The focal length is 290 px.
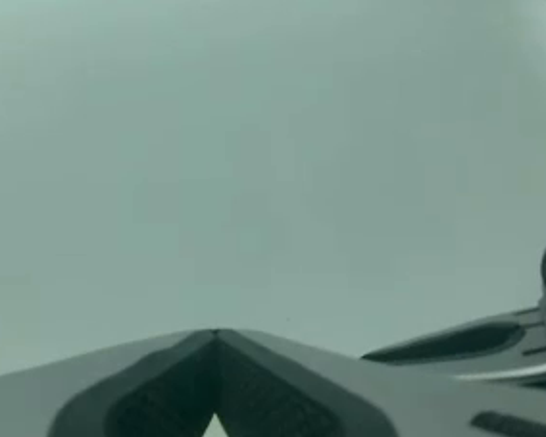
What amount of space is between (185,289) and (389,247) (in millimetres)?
253

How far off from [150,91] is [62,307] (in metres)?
0.280

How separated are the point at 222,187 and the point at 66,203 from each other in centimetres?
18.3

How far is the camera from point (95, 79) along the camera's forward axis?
302 millimetres

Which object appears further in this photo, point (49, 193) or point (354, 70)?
point (354, 70)

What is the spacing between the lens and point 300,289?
33.2cm

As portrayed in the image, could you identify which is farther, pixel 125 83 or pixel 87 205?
pixel 125 83

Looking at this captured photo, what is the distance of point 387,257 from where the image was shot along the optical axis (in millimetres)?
367

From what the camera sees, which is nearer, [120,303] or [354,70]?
[120,303]

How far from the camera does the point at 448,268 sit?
39.1 centimetres

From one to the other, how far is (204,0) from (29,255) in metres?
0.434

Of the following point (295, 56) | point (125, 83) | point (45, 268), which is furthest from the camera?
point (295, 56)

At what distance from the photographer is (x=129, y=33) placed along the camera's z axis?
325 mm

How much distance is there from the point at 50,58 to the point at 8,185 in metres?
0.191

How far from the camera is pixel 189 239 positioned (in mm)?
307

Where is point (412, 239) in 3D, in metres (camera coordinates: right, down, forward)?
(0.185, 0.029, 0.381)

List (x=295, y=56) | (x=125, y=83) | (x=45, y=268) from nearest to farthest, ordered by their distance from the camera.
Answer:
(x=45, y=268)
(x=125, y=83)
(x=295, y=56)

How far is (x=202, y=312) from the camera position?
300mm

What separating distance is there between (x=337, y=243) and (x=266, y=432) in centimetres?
28.9

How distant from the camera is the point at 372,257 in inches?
14.24

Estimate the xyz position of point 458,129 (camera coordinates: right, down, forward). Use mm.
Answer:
(309, -137, 442)

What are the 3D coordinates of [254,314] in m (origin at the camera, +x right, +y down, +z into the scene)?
(-0.018, 0.106, 0.314)

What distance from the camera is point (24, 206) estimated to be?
0.258 metres
